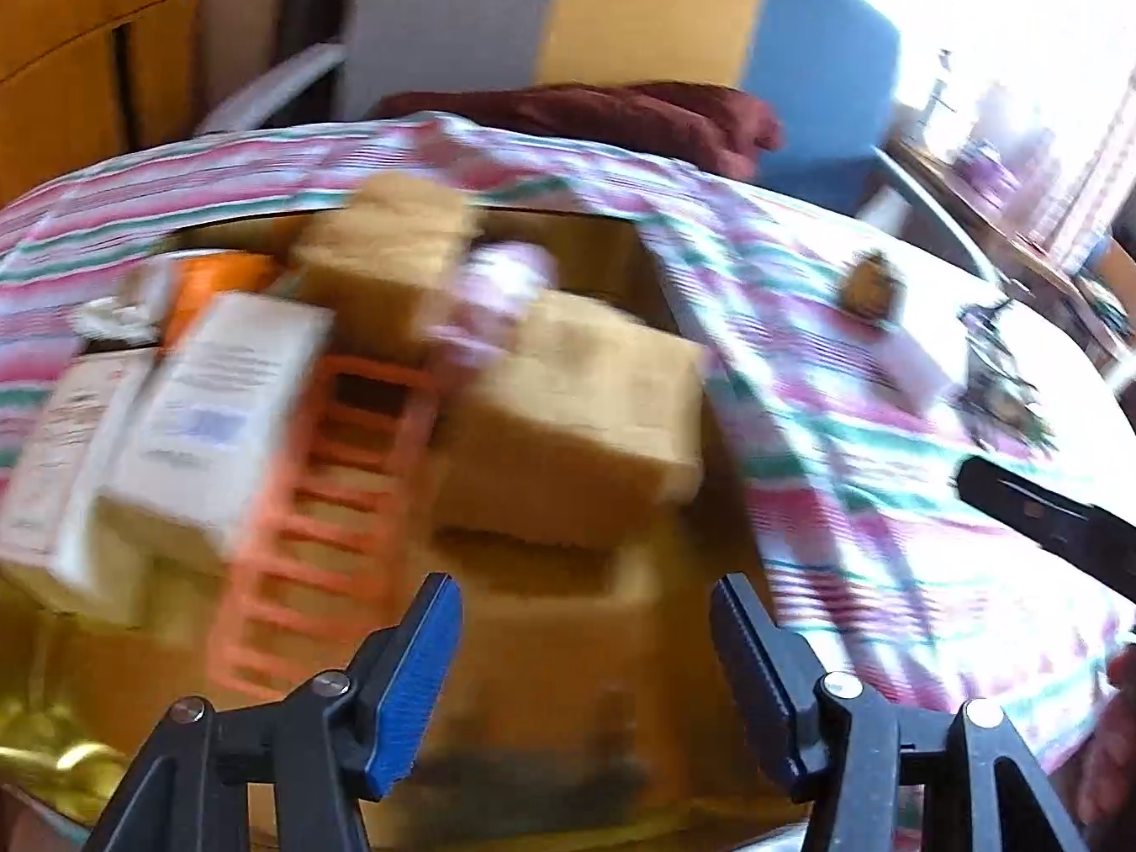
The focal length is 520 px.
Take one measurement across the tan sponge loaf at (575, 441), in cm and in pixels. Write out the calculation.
True size ≈ 8.5 cm
Opposite edges: (557, 544), (601, 303)
Size in the image = √((601 - 557)² + (544 - 303)²) = 245 px
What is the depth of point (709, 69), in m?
0.758
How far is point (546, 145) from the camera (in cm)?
41.0
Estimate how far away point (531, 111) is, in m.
0.582
